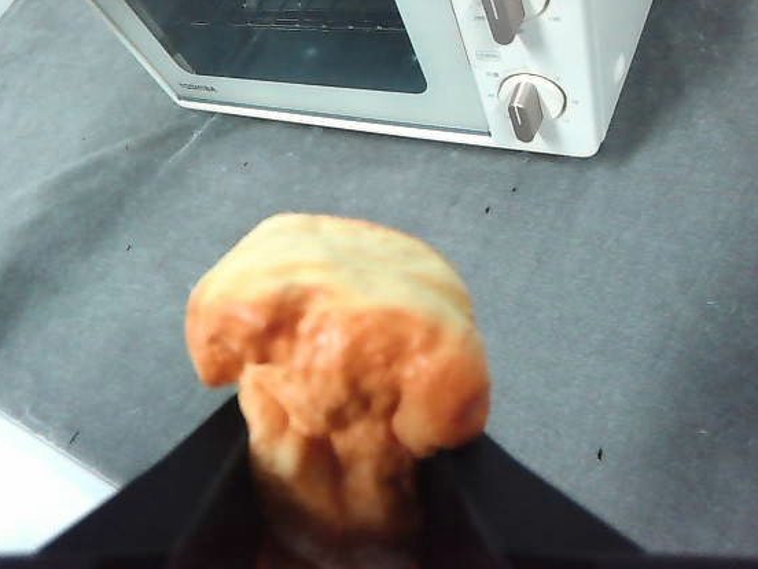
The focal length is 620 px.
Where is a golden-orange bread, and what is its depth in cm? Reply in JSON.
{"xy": [339, 320], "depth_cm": 8.0}
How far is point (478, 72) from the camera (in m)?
0.344
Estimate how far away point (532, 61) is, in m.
0.319
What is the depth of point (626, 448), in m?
0.312
